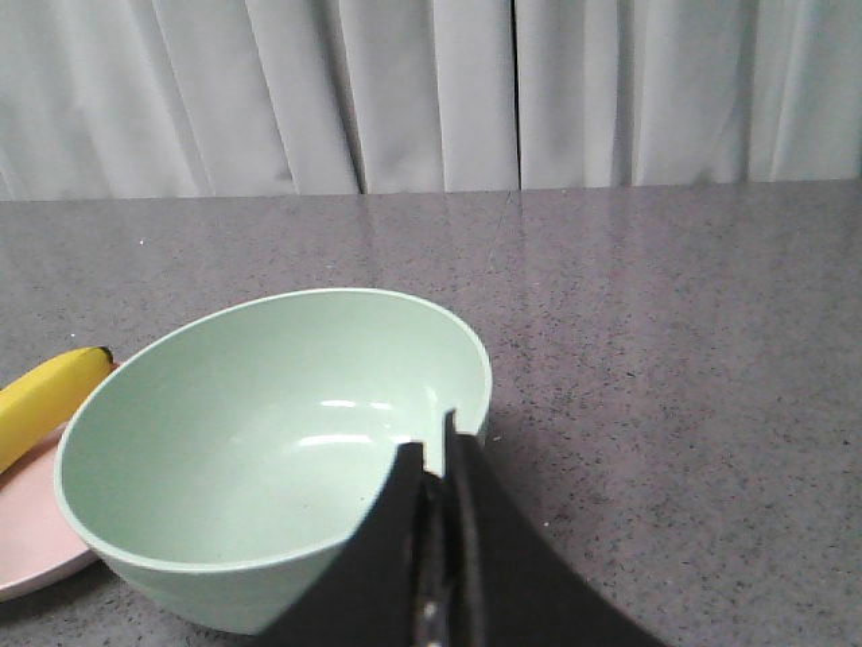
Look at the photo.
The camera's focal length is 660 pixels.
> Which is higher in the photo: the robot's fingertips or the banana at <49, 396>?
the banana at <49, 396>
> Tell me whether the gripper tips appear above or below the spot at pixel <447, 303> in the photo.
below
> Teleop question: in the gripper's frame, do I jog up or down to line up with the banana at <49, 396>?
down
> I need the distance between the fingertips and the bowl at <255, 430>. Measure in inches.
11.9 inches
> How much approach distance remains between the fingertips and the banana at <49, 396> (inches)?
11.5 inches
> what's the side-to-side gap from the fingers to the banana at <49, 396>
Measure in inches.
left by 10.0 inches
